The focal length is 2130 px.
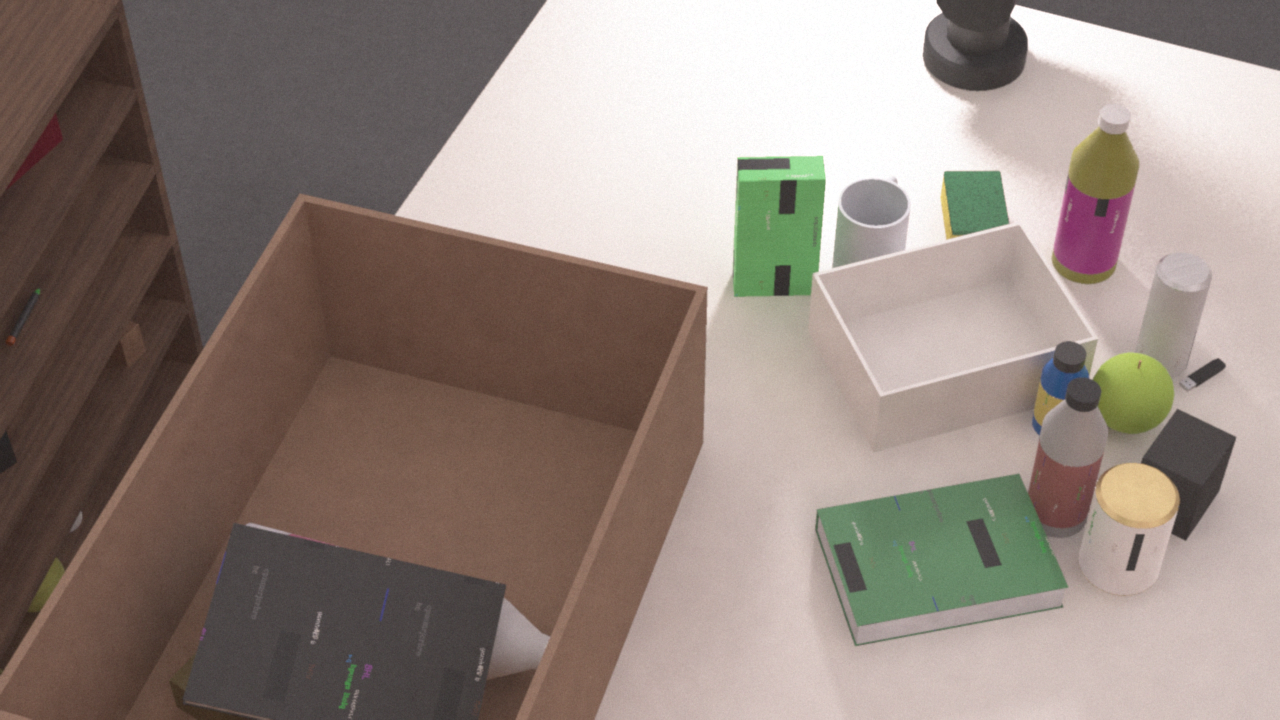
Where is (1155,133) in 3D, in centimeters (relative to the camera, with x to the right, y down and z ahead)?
(57.6, -25.3, 237.8)

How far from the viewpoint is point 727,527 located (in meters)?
2.01

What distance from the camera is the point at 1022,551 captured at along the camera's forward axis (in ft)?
6.40

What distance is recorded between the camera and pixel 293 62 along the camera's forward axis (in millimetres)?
3544

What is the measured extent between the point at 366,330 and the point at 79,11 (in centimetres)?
73.3

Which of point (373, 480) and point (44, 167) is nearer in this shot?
point (373, 480)

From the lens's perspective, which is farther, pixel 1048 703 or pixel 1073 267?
pixel 1073 267

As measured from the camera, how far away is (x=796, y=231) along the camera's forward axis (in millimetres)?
2142

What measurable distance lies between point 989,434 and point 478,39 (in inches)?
68.05

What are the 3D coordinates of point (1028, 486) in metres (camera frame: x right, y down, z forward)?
(0.373, 0.121, 2.043)

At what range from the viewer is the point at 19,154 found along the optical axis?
2.41 m

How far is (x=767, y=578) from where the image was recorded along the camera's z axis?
1971 millimetres

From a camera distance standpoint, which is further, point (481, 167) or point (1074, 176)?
point (481, 167)

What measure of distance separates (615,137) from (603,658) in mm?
734

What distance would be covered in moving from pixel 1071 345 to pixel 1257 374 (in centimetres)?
24.1

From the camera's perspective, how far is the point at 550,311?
1997 millimetres

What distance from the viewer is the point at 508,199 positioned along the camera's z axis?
2311 mm
